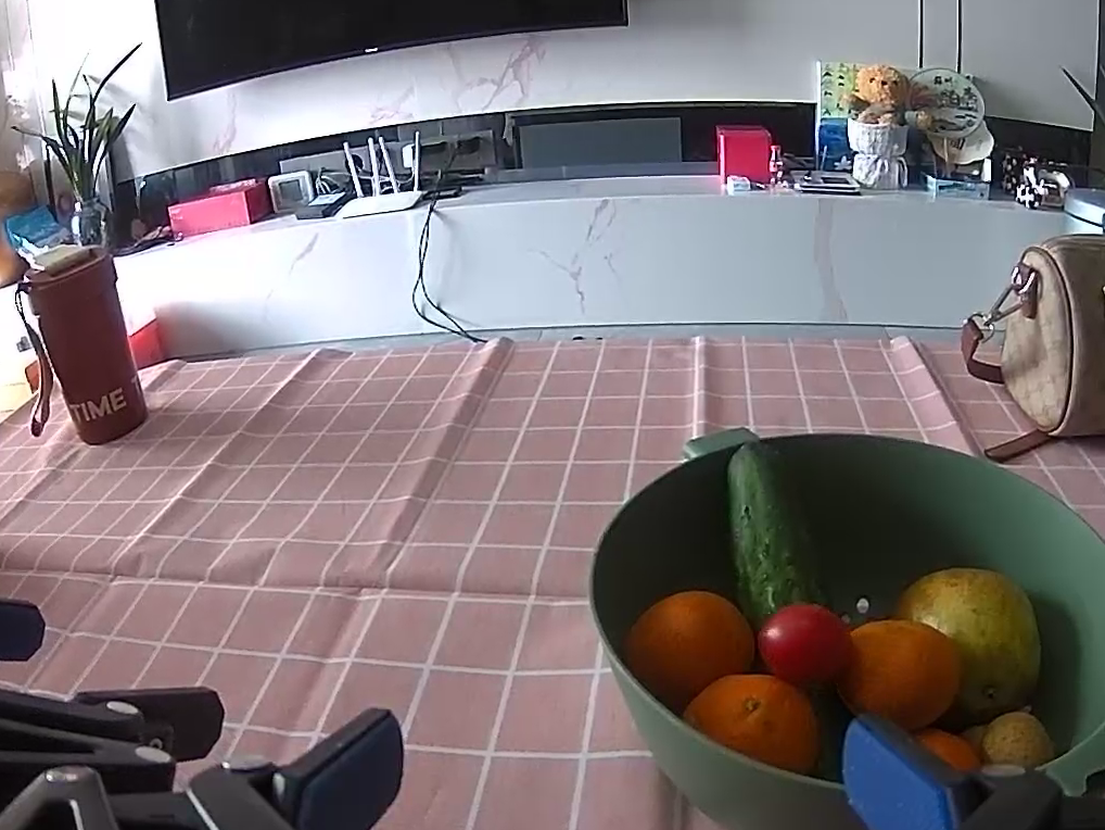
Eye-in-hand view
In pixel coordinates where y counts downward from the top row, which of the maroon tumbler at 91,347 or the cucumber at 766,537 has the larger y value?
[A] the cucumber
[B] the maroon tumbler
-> [A]
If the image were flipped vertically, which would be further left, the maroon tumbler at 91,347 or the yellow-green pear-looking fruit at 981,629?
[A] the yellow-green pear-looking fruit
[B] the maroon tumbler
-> [B]
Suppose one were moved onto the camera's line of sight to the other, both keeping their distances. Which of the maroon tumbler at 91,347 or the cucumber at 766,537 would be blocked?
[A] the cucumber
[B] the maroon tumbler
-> [B]
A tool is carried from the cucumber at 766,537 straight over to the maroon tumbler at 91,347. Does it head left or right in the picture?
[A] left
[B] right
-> [A]
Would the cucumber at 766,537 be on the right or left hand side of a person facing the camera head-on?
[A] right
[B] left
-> [B]
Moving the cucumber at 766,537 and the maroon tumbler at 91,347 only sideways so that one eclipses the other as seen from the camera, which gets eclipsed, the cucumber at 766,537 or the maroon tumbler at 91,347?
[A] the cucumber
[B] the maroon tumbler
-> [B]
